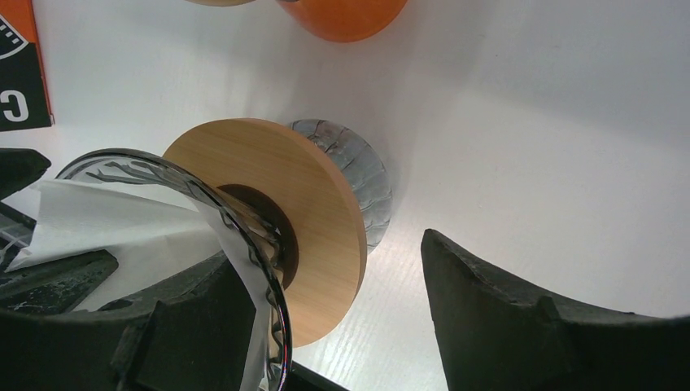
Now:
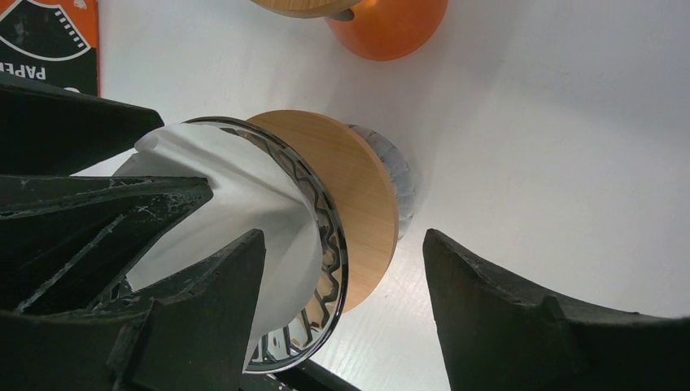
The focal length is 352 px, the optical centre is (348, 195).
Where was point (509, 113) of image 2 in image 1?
[494, 98]
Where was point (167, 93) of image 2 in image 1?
[119, 91]
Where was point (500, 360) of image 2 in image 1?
on the gripper
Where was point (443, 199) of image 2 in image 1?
[425, 196]
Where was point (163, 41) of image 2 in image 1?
[107, 32]
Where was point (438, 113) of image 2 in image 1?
[413, 101]
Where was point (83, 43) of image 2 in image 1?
[18, 38]
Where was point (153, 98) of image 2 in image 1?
[105, 97]
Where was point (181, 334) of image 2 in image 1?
on the gripper
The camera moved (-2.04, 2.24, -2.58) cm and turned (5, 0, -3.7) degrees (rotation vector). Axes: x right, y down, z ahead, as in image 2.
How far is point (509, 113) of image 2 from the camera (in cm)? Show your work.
In image 1: (494, 98)
Lens distortion: small
Corrected for the turn = (494, 98) rotated by (-5, 0, 3.7) degrees = (496, 140)
Parallax in y = 140 - 113 = 27 px
Pixels from centre = 140 - 195 = -55 px
Depth = (focal length × move down - pixels from centre × move ahead) / parallax = (352 × 2.24 - (-55) × (-2.58)) / 27 = (788.48 - 141.9) / 27 = 646.58 / 27 = 23.9 cm
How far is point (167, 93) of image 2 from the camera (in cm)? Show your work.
In image 1: (119, 91)
Lens distortion: small
Corrected for the turn = (119, 91) rotated by (-5, 0, 3.7) degrees = (130, 110)
Parallax in x = 130 - 167 = -37 px
Pixels from centre = 130 - 348 = -218 px
Depth = (focal length × move right - pixels from centre × move ahead) / parallax = (352 × (-2.04) - (-218) × (-2.58)) / (-37) = (-718.08 - 562.44) / (-37) = -1280.52 / (-37) = 34.6 cm
